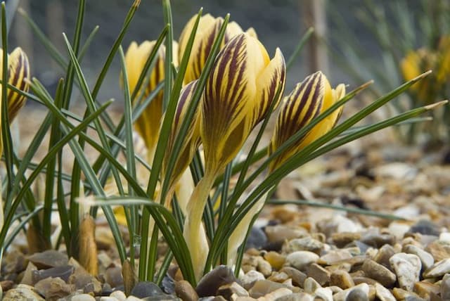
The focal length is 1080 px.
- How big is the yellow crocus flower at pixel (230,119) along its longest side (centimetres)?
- 7.4 cm
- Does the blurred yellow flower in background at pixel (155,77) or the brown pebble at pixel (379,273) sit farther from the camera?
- the blurred yellow flower in background
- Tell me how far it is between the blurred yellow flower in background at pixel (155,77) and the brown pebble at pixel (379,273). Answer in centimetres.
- 14.4 cm
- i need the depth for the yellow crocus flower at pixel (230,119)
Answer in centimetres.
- 32.6 cm
